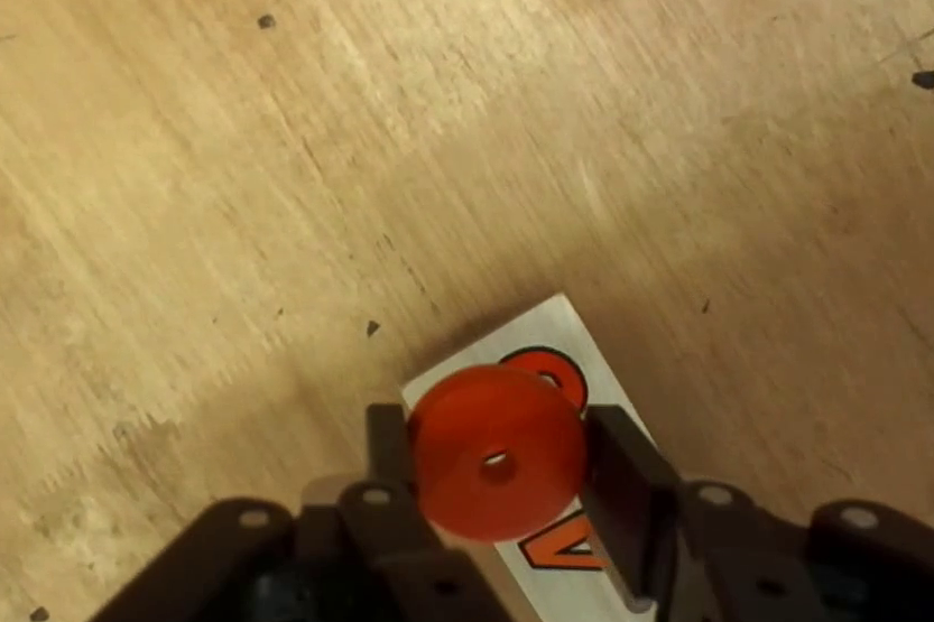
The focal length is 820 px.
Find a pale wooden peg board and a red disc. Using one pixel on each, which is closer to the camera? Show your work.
Pale wooden peg board: pixel (576, 602), depth ≈ 24.8 cm
Red disc: pixel (497, 428), depth ≈ 16.0 cm
Comparison: 16.0 < 24.8
Closer to the camera: red disc
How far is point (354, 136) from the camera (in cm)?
23.6
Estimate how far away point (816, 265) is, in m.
0.230
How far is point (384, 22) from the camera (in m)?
0.232
